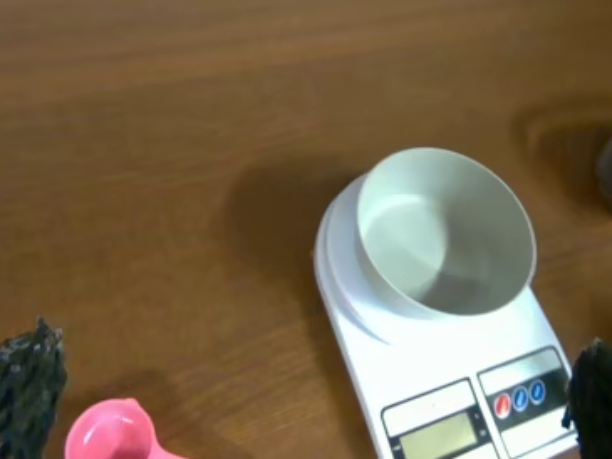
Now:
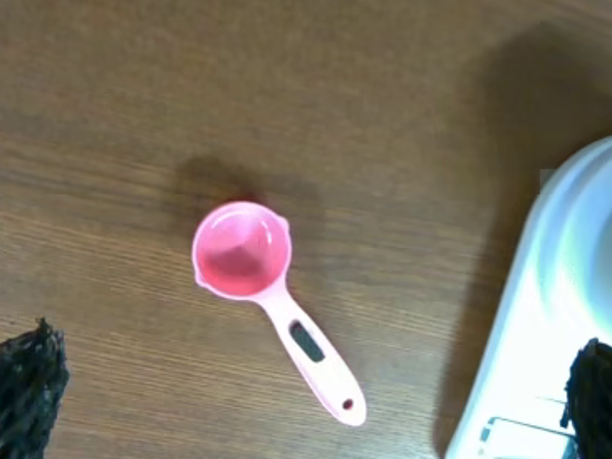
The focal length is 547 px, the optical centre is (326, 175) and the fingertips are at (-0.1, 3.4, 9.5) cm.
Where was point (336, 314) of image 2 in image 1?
[226, 450]
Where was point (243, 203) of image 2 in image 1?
[93, 409]
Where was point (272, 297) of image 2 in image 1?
out of view
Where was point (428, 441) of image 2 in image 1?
out of view
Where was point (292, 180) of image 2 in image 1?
[132, 375]
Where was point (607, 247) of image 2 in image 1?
[362, 267]
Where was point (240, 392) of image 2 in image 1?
out of view
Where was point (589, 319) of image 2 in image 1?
[407, 325]
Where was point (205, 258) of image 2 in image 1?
out of view
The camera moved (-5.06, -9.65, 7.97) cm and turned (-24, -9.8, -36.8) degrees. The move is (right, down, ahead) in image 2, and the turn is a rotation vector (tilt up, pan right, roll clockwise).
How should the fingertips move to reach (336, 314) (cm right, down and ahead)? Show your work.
Same point in image 1: (226, 450)
Lens distortion: small
Corrected for the turn = (226, 450) rotated by (24, 9.8, 36.8) degrees = (260, 139)
Shift in y = 139 - 314 = -175 px
Pixels from centre = 139 - 175 = -36 px
Depth = (focal length * move down - pixels from centre * move ahead) / shift = (547 * (-9.65) - (-36) * 7.97) / (-175) = (-5278.55 - (-286.92)) / (-175) = -4991.63 / (-175) = 28.5 cm
Right of the camera = (x - centre x) * depth / focal length = (336 - 326) * 28.5 / 547 = 0.5 cm
Down from the camera = (y - centre y) * depth / focal length = (314 - 175) * 28.5 / 547 = 7.2 cm
From the fingertips = (right, down, depth) - fingertips = (0.5, 7.2, 28.5) - (-0.1, 3.4, 9.5) = (0.6, 3.8, 19.0) cm
Between the fingers? no
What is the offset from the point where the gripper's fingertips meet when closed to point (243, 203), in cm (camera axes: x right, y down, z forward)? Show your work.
Same point in image 1: (93, 409)
Lens distortion: small
Corrected for the turn = (93, 409) rotated by (24, 9.8, 36.8) degrees = (183, 37)
Shift in y = 37 - 203 = -166 px
Pixels from centre = 37 - 175 = -138 px
Depth = (focal length * move down - pixels from centre * move ahead) / shift = (547 * (-9.65) - (-138) * 7.97) / (-166) = (-5278.55 - (-1099.86)) / (-166) = -4178.69 / (-166) = 25.2 cm
Right of the camera = (x - centre x) * depth / focal length = (243 - 326) * 25.2 / 547 = -3.8 cm
Down from the camera = (y - centre y) * depth / focal length = (203 - 175) * 25.2 / 547 = 1.3 cm
From the fingertips = (right, down, depth) - fingertips = (-3.8, 1.3, 25.2) - (-0.1, 3.4, 9.5) = (-3.7, -2.1, 15.7) cm
Between the fingers? no
